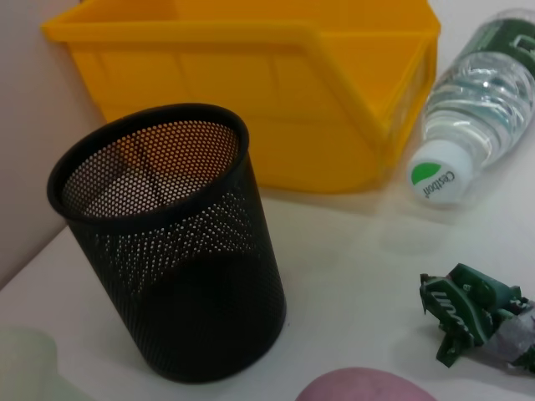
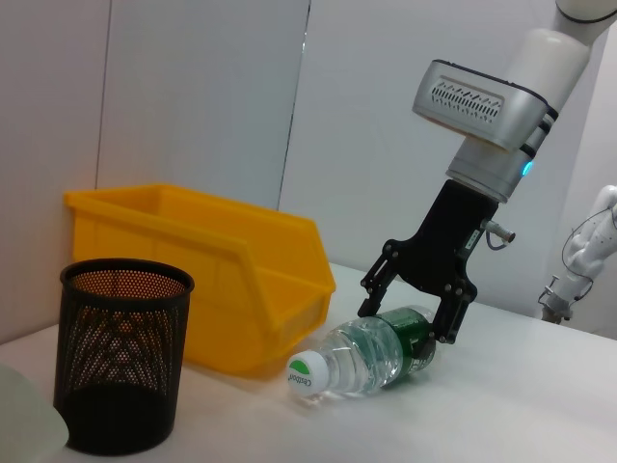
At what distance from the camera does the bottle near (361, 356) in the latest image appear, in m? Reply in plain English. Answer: About 0.463 m from the camera.
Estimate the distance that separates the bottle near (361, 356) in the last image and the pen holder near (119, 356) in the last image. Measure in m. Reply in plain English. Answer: ~0.191 m
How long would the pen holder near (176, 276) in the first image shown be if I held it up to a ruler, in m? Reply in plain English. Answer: My estimate is 0.129 m.
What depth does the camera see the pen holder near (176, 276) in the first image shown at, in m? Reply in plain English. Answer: 0.200 m or so.
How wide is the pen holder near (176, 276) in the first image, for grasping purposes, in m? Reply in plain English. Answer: I'd estimate 0.076 m.
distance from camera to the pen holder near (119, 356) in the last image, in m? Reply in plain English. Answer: Depth: 0.357 m.
